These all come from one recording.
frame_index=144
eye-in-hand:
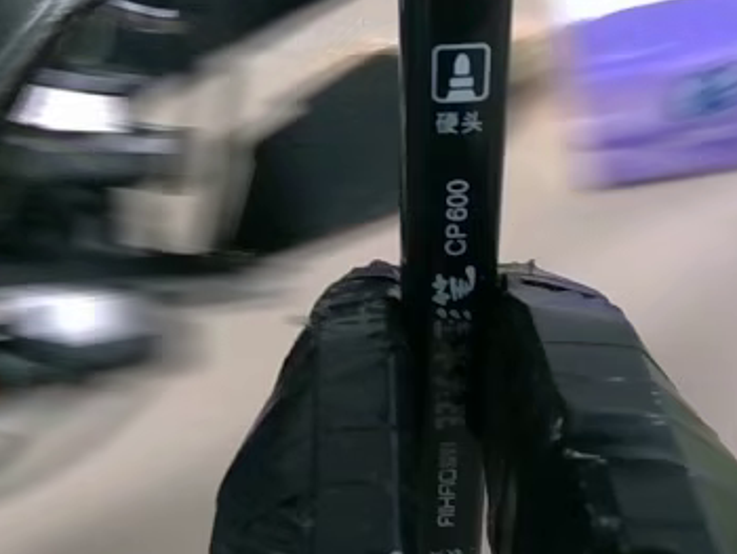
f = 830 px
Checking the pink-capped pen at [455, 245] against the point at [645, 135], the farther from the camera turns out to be the point at [645, 135].
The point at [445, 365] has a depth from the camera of 8.8 centimeters.
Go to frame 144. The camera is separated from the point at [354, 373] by 7.2 centimeters.
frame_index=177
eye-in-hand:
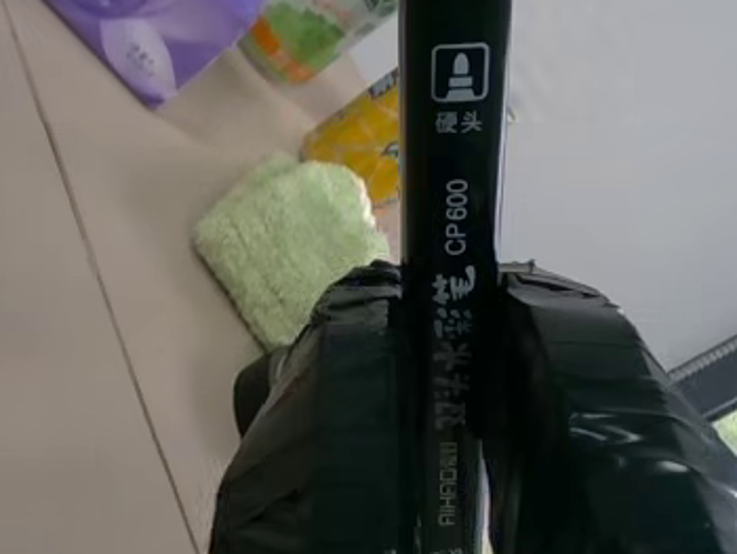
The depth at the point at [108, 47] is 32.6 centimeters.
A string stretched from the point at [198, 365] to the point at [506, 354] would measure 21.6 centimeters.
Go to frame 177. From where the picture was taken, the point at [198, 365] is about 28.7 centimeters away.
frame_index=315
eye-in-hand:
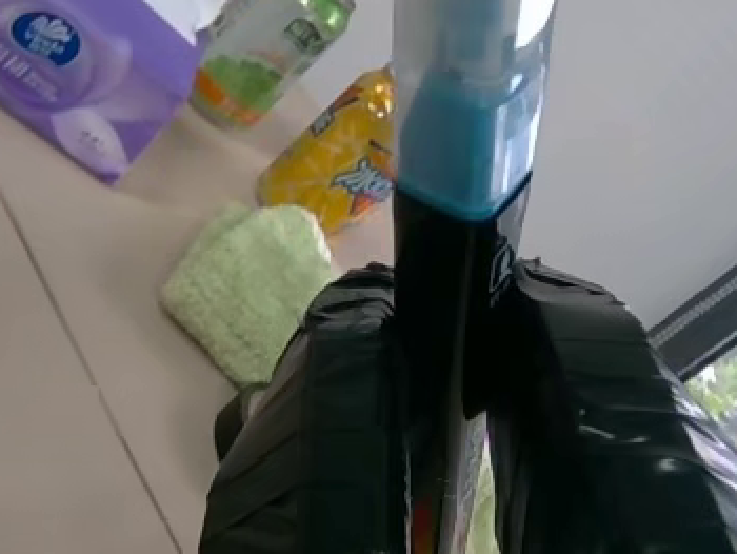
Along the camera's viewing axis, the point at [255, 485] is 6.3 centimeters out.
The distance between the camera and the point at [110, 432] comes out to 28.2 centimeters.
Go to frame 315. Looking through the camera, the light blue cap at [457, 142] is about 6.8 centimeters away.
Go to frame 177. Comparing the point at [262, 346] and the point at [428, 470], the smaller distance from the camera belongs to the point at [428, 470].
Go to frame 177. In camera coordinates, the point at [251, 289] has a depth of 31.2 centimeters.
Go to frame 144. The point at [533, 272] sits 9.0 centimeters from the camera.
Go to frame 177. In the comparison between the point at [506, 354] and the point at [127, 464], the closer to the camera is the point at [506, 354].
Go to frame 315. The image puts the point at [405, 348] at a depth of 8.1 centimeters.
